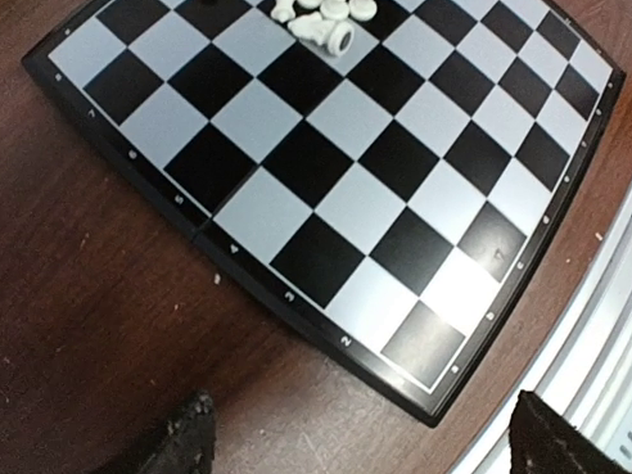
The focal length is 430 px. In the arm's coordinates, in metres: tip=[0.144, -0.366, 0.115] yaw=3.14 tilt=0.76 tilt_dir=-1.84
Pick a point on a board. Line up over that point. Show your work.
Board: at (380, 188)
Spot straight below the gripper: (309, 371)
Offset right in the picture ≈ 0.029 m
Offset up in the picture ≈ 0.086 m
Picture right, in the arm's axes = (cos(yaw), sin(yaw)) = (cos(3.14), sin(3.14)) = (-1.000, 0.002)
Picture up, in the arm's axes = (-sin(yaw), cos(yaw)) = (-0.002, -1.000)
Move = offset right × picture right + offset up × picture up = 0.029 × (-1.000, 0.002) + 0.086 × (-0.002, -1.000) = (-0.029, -0.086) m
Target = tip + move = (0.144, -0.366) + (-0.029, -0.086) = (0.115, -0.452) m
Length of the move = √((-0.029)² + (-0.086)²) = 0.091 m
Lined up to begin with (within 0.02 m)? 0.091 ≥ 0.02, so no
